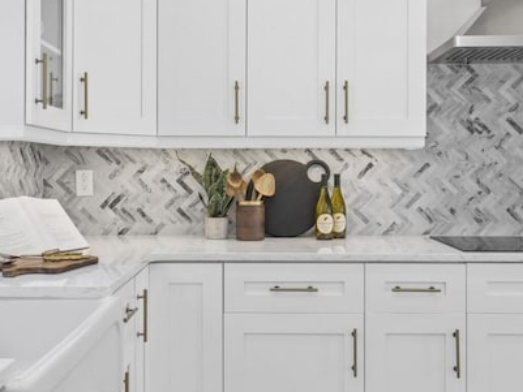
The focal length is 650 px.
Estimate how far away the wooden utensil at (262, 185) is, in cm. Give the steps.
Edges: (262, 172), (262, 198)
Actual size ≈ 11.9 cm
Size in pixels = 198 - 172 = 26 px
Distance from the camera = focal length * actual size / size in pixels = 650 * 11.9 / 26 = 297.5 cm
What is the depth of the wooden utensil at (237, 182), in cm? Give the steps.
Edges: (235, 164), (235, 201)
Actual size ≈ 16.2 cm
Size in pixels = 201 - 164 = 37 px
Distance from the camera = focal length * actual size / size in pixels = 650 * 16.2 / 37 = 284.6 cm
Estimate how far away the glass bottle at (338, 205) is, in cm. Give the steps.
Edges: (336, 173), (340, 238)
Actual size ≈ 29.6 cm
Size in pixels = sqrt((340 - 336)^2 + (238 - 173)^2) = 65 px
Distance from the camera = focal length * actual size / size in pixels = 650 * 29.6 / 65 = 296.0 cm
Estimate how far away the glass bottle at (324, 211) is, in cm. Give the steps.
Edges: (324, 174), (324, 239)
Actual size ≈ 28.7 cm
Size in pixels = 239 - 174 = 65 px
Distance from the camera = focal length * actual size / size in pixels = 650 * 28.7 / 65 = 287.0 cm
